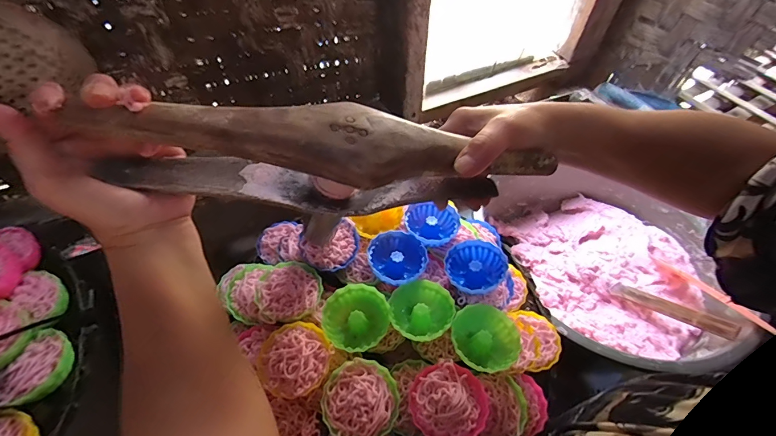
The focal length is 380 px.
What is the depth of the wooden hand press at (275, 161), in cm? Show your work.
Opposite edges: (104, 158), (554, 171)
Real size: about 33.3 cm
Size in pixels = sqrt((554 - 104)^2 + (171 - 158)^2) = 450 px
Depth = focal length * real size / size in pixels = 380 * 33.3 / 450 = 28.1 cm
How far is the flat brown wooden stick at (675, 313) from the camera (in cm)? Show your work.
Opposite edges: (611, 286), (739, 334)
Real size: about 19.4 cm
Size in pixels = sqrt((739 - 611)^2 + (334 - 286)^2) = 137 px
Depth = focal length * real size / size in pixels = 380 * 19.4 / 137 = 53.8 cm
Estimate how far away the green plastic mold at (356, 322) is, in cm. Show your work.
Opposite edges: (321, 319), (391, 319)
Real size: about 6.5 cm
Size in pixels = 391 - 321 = 70 px
Depth = focal length * real size / size in pixels = 380 * 6.5 / 70 = 35.3 cm
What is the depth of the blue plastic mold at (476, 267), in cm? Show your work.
Opposite edges: (444, 267), (508, 267)
Real size: about 6.6 cm
Size in pixels = 508 - 444 = 64 px
Depth = focal length * real size / size in pixels = 380 * 6.6 / 64 = 39.2 cm
